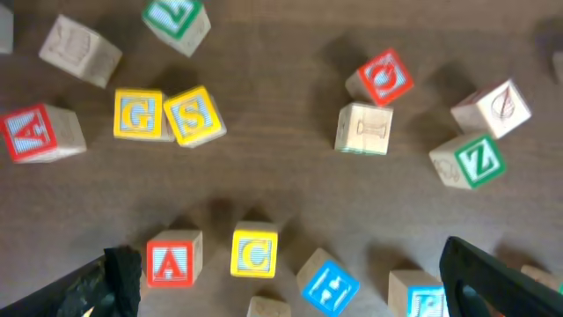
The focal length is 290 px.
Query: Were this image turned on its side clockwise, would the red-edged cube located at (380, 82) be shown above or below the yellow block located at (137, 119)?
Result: Below.
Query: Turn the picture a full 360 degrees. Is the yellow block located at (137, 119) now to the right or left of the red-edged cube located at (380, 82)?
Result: Left.
